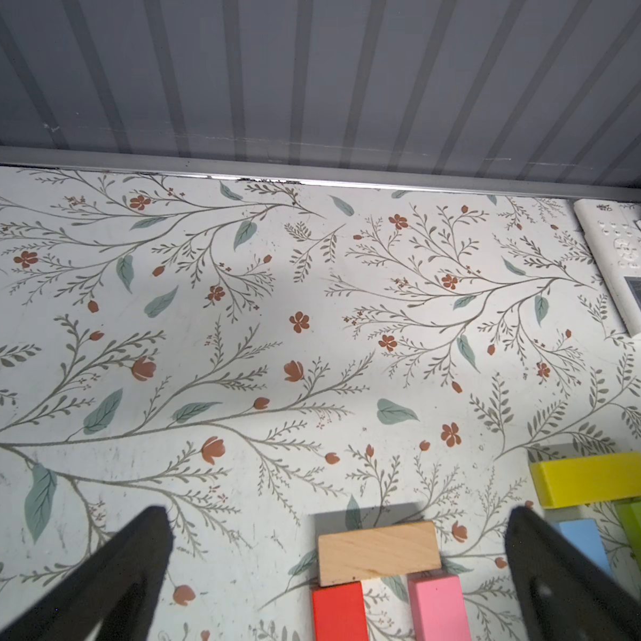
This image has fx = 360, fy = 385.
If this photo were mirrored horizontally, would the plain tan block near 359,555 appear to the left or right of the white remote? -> right
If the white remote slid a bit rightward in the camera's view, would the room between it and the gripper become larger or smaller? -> larger
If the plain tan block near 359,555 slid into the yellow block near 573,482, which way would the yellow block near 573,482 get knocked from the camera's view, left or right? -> right
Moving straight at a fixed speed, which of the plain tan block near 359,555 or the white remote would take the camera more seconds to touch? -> the white remote
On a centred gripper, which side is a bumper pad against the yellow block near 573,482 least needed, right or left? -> left
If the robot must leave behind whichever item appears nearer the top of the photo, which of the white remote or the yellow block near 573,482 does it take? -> the yellow block
